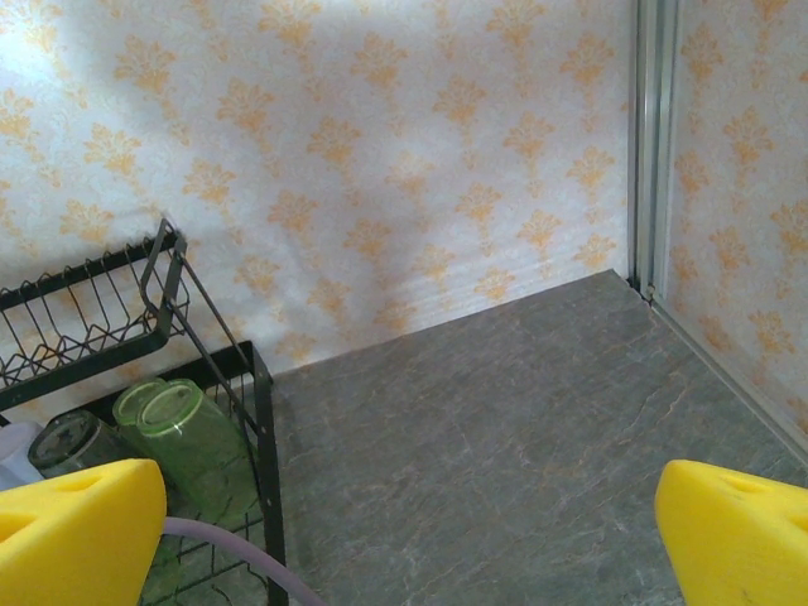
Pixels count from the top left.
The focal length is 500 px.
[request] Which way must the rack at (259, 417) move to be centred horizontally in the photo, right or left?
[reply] Right.
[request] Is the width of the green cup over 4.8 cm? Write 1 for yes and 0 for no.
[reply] 1
